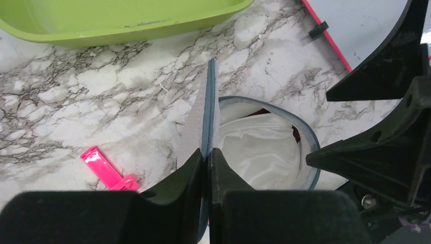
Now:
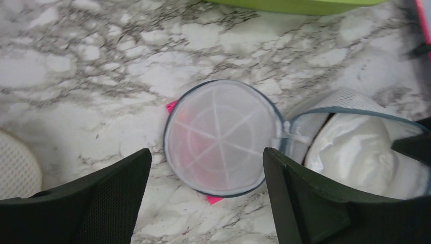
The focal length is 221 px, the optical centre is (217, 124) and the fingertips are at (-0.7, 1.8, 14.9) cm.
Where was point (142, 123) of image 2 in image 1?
[64, 178]
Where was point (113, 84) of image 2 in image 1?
[24, 150]
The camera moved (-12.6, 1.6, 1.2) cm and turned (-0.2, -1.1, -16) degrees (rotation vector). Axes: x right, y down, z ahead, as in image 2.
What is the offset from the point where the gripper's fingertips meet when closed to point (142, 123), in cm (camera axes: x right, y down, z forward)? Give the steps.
Match in image 1: (64, 178)
Lens distortion: small
With the camera's turn undone = (64, 178) rotated by (0.2, 1.1, 16) degrees = (62, 133)
Parallax in x = 62 - 142 = -80 px
Pixels from centre = 62 - 217 = -155 px
Depth = (focal length × move right - pixels from centre × move ahead) / parallax = (221 × (-12.6) - (-155) × 1.2) / (-80) = (-2784.6 - (-186)) / (-80) = -2598.6 / (-80) = 32.5 cm
Right of the camera = (x - centre x) × depth / focal length = (142 - 217) × 32.5 / 221 = -11.0 cm
Down from the camera = (y - centre y) × depth / focal length = (123 - 124) × 32.5 / 221 = -0.1 cm
Offset = (right, down, depth) - fingertips = (-11.0, -0.1, 32.5) - (-0.7, 1.8, 14.9) = (-10.3, -1.9, 17.6) cm
Between the fingers? no
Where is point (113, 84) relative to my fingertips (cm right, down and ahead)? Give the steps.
Match in image 1: (24, 150)
Lens distortion: small
With the camera's turn undone = (24, 150) rotated by (0.2, 1.1, 16) degrees = (32, 96)
Parallax in x = 32 - 113 = -81 px
Pixels from centre = 32 - 217 = -185 px
Depth = (focal length × move right - pixels from centre × move ahead) / parallax = (221 × (-12.6) - (-185) × 1.2) / (-81) = (-2784.6 - (-222)) / (-81) = -2562.6 / (-81) = 31.6 cm
Right of the camera ≈ -15.0 cm
Down from the camera ≈ -5.8 cm
Offset = (right, down, depth) - fingertips = (-15.0, -5.8, 31.6) - (-0.7, 1.8, 14.9) = (-14.3, -7.6, 16.7) cm
Between the fingers? no
